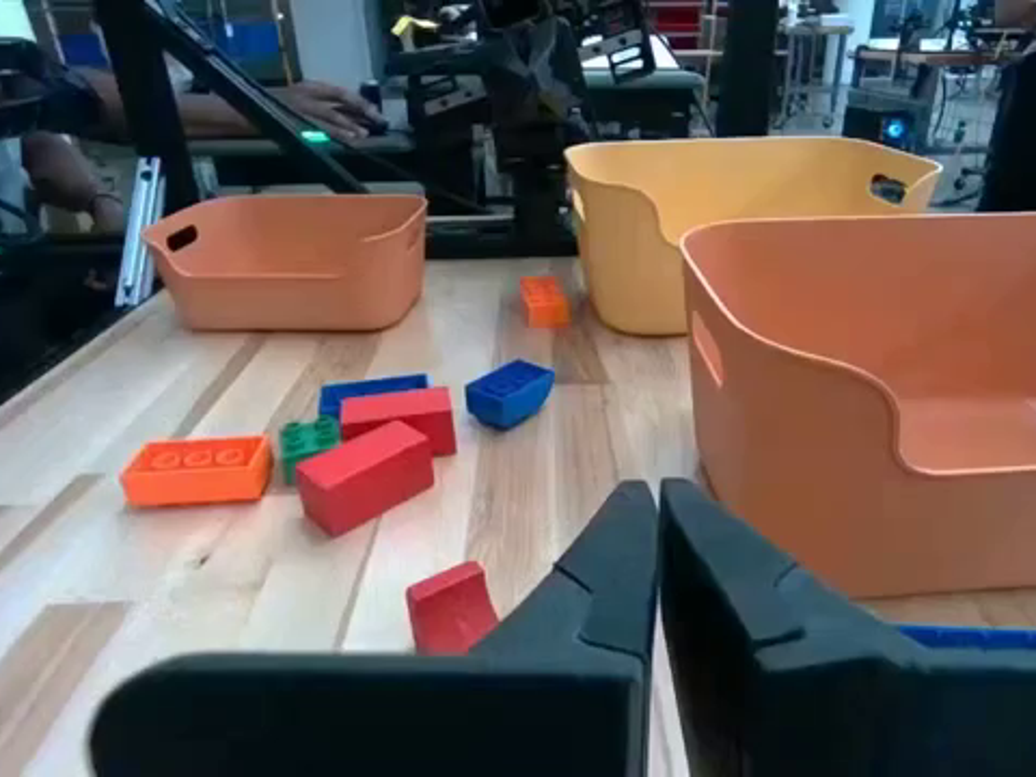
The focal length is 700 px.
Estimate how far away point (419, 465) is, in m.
0.36
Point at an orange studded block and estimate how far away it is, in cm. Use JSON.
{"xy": [180, 471], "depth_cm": 34.6}
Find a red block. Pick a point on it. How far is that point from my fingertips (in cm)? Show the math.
Where the fingertips would meet: pixel (646, 514), depth ≈ 10.9 cm
Red block: pixel (359, 478), depth ≈ 33.4 cm
Ahead = object depth − fingertip depth = 33.4 − 10.9 = 22.5 cm
Right of the fingertips ≈ -11.6 cm
Down from the fingertips ≈ 2.1 cm
Straight-line distance = √(ahead² + right² + down²) = √(22.5² + (-11.6)² + 2.1²) = 25.4 cm
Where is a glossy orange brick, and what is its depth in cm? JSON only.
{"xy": [544, 303], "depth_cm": 55.7}
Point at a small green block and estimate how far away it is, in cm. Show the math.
Location: (305, 439)
Edge pixels: (281, 461), (330, 418)
Size in the image = √((330 − 281)² + (461 − 418)²) = 65 px
True size ≈ 3.6 cm
Distance = focal length × true size ÷ size in the image = 700 × 3.6 ÷ 65 = 38.8 cm
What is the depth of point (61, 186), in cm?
72.5
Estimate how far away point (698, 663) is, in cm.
7.8
